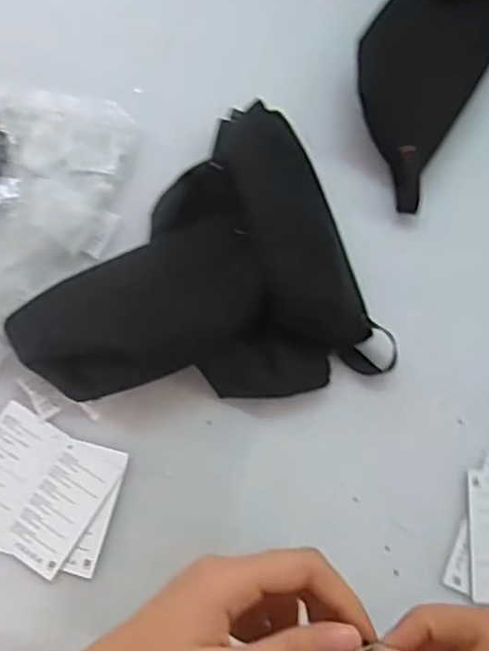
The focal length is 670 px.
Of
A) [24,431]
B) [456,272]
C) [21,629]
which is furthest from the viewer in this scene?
[456,272]

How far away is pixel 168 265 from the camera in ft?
1.541

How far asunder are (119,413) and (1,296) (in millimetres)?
119

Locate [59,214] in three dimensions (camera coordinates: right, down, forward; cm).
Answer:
(-14.0, -8.3, 50.6)

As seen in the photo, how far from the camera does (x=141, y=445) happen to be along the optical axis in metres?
0.474

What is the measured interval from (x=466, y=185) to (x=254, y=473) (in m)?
0.282

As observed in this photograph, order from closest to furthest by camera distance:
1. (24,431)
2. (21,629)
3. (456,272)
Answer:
(21,629), (24,431), (456,272)

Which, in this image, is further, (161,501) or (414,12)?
(414,12)

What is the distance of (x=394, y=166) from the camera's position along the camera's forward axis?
54.6 cm

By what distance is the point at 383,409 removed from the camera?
0.494 meters

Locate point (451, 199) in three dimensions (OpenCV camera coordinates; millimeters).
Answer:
(160, -97, 551)

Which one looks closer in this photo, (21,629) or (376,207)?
(21,629)

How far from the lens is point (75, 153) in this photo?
523mm

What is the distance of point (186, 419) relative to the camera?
1.583 feet

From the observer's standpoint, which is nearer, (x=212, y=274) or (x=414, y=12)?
(x=212, y=274)

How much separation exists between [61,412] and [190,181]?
197 millimetres

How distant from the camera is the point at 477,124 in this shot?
1.859 feet

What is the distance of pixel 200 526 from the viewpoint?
18.21 inches

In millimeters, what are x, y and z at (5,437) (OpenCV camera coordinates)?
(-175, 82, 472)

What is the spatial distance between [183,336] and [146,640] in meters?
0.235

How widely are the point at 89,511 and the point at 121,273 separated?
0.169 m

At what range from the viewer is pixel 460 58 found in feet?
1.845

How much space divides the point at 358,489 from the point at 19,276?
0.946 ft
